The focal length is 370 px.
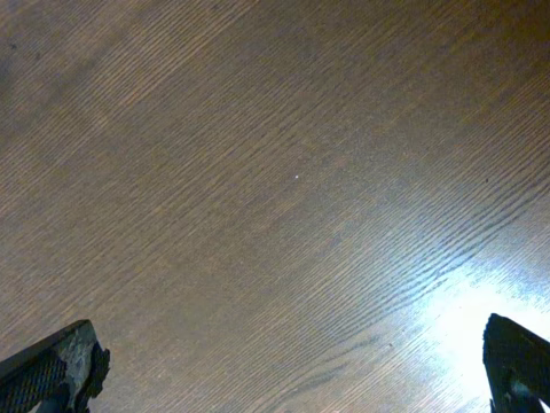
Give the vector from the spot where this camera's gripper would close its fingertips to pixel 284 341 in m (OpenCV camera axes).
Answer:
(0.008, 0.076, 0.212)

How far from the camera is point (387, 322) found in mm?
312

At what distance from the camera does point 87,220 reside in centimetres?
29.1

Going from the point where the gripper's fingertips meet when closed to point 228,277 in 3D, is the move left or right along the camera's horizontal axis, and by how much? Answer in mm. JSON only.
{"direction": "left", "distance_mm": 38}

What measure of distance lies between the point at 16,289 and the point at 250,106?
234mm

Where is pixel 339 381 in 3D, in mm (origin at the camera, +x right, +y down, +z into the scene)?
(54, 147, 311)

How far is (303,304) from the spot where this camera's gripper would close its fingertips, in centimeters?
21.7

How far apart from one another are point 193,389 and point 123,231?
0.462 ft

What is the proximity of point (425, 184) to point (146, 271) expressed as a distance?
23.9cm

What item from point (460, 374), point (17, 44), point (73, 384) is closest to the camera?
point (73, 384)

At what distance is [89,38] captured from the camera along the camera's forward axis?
284 millimetres

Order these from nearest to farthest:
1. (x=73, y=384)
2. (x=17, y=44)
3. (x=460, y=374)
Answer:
(x=73, y=384)
(x=17, y=44)
(x=460, y=374)

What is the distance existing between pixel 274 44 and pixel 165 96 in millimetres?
96

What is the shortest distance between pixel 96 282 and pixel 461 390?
31.9cm

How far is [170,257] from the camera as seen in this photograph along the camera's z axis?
11.69 inches

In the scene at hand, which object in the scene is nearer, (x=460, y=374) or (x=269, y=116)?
(x=269, y=116)

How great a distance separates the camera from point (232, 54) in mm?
292

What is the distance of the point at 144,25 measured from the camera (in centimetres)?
28.7

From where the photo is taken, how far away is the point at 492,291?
12.47 inches

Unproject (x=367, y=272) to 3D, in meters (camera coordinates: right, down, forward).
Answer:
(0.077, 0.055, 0.308)

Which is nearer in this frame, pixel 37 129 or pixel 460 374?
pixel 37 129

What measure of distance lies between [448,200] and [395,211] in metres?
0.046

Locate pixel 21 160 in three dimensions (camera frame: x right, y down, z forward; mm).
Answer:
(-196, -36, 285)

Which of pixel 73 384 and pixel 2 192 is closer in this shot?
pixel 73 384

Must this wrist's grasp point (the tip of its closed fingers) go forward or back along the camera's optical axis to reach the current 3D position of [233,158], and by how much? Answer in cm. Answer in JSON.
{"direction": "forward", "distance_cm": 20.1}

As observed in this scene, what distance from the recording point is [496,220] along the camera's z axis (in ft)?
1.030

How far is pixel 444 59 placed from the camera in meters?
0.304
